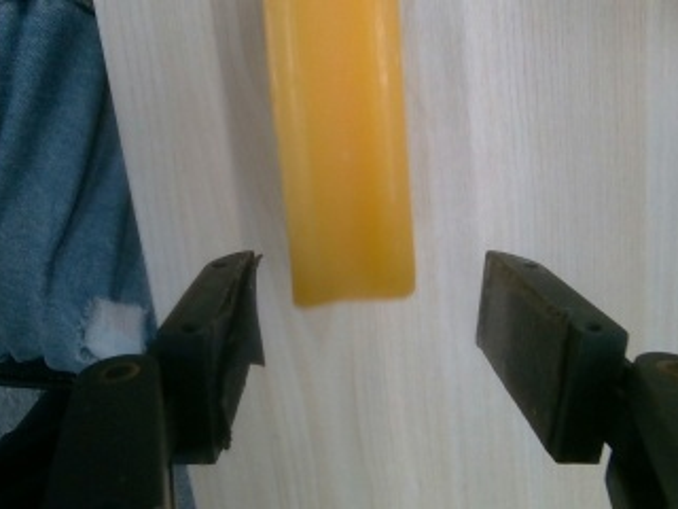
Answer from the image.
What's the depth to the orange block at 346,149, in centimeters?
12.3 cm
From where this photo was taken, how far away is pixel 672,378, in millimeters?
65 mm
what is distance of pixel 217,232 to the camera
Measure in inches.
6.8 in
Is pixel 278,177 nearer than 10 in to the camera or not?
Yes
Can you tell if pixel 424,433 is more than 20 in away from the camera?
No
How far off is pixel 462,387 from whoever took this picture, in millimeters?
188 mm
